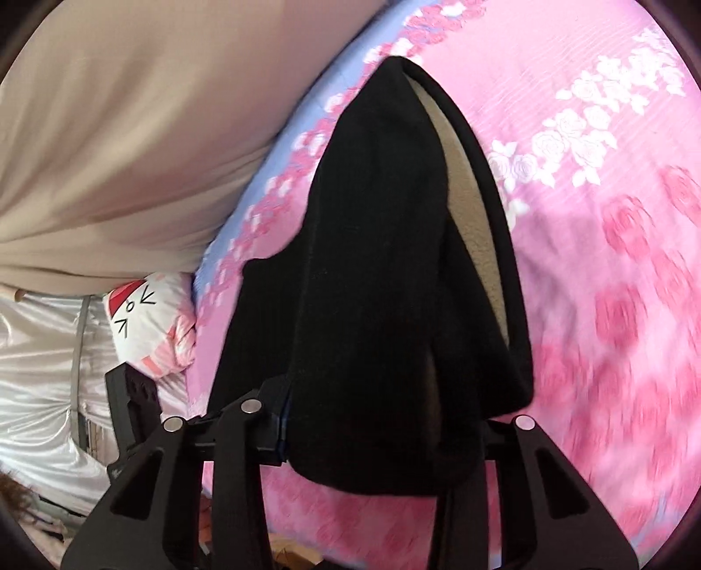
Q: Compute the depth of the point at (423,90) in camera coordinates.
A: Somewhere near 188 mm.
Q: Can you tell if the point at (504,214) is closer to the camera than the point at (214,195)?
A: Yes
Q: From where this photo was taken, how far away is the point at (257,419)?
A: The depth is 73 mm.
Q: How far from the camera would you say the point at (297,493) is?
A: Somewhere near 233 mm.
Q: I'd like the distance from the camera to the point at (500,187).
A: 148 mm, roughly.
